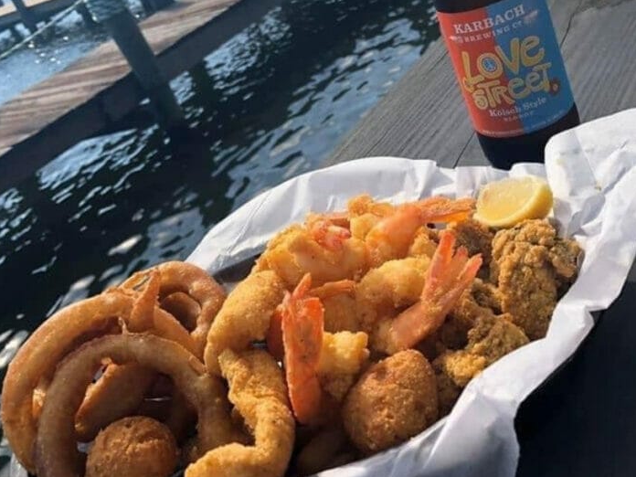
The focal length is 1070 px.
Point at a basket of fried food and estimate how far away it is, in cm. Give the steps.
Pixel: (281, 351)
Endpoints: (10, 445), (577, 249)
Size in the image = √((577 − 10)² + (445 − 249)²) = 600 px
Actual size ≈ 26.1 cm
Depth = focal length × actual size ÷ size in the image = 1070 × 26.1 ÷ 600 = 46.5 cm
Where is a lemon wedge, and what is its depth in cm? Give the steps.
Pixel: (513, 201)
Endpoints: (475, 210), (552, 193)
Size in the image = √((552 − 475)² + (210 − 193)²) = 79 px
Actual size ≈ 3.8 cm
Depth = focal length × actual size ÷ size in the image = 1070 × 3.8 ÷ 79 = 51.5 cm
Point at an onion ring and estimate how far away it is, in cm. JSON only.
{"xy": [68, 403], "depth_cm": 47.0}
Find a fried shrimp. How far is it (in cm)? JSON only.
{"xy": [259, 420], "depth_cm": 42.9}
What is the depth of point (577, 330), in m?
0.432
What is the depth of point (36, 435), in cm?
47.2
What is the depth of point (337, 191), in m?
0.624
